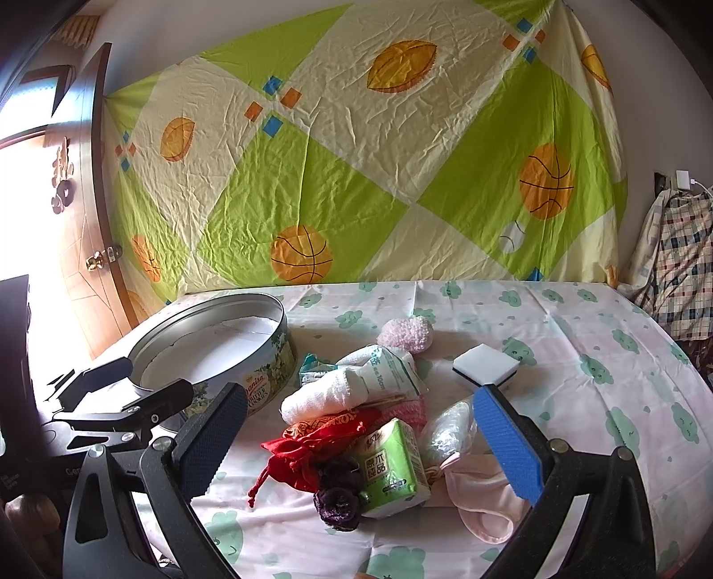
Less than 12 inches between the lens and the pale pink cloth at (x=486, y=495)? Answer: Yes
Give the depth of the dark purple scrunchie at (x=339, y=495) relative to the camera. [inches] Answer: Around 5.6 inches
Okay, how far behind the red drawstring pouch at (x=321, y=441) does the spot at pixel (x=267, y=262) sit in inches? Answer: Around 17.1 inches
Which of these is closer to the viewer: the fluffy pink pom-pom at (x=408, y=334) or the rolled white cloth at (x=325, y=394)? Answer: The rolled white cloth
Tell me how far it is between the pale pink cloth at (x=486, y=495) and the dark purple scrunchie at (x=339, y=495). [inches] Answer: Around 4.2 inches
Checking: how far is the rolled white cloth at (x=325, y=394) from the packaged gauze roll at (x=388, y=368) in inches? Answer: Around 2.4 inches
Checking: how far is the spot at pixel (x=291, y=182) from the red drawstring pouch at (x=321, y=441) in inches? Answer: Around 19.5 inches
